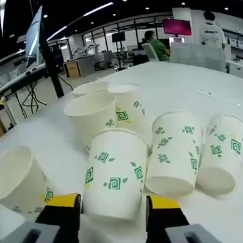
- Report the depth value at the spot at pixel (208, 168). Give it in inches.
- 4.3 in from the camera.
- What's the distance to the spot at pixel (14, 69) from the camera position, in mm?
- 4021 mm, roughly.
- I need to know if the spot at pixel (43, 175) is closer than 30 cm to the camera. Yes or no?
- yes
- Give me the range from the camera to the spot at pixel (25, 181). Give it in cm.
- Roughly 8.0 cm from the viewpoint.
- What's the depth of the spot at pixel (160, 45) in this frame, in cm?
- 186.6 cm.
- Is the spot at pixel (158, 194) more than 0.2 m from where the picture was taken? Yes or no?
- no
